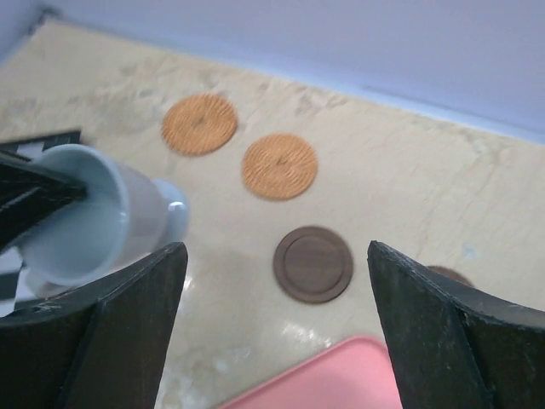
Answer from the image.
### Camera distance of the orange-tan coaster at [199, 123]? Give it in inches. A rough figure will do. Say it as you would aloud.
nineteen inches

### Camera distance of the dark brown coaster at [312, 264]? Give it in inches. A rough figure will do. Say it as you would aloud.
fifteen inches

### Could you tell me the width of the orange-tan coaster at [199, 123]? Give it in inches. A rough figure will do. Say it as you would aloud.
four inches

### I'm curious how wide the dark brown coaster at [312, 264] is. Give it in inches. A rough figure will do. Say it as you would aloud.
three inches

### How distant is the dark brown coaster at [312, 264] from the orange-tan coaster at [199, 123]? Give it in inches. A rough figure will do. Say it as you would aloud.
ten inches

